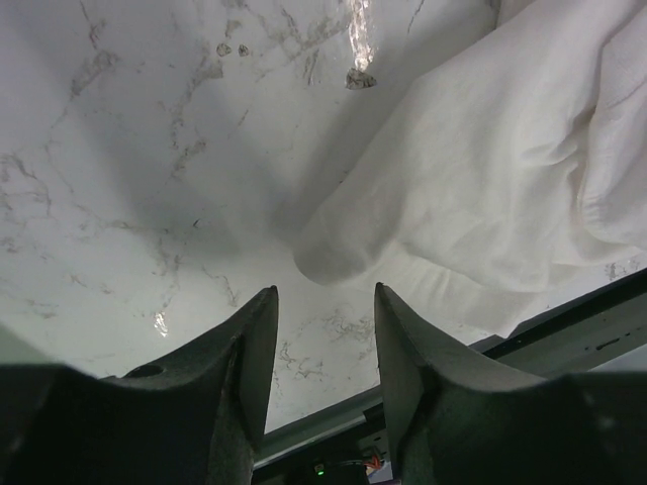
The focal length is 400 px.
### Would the hand remain short of the white cloth seen at x=499, y=182 following a 5 cm forward move along its axis? (Y/N)
N.

### State the lateral offset of the white cloth seen at x=499, y=182 with respect to the gripper tips. (in centimetres) Answer in a sentence.
Measured sideways from the fingers, the position of the white cloth seen at x=499, y=182 is 6.1 cm right.

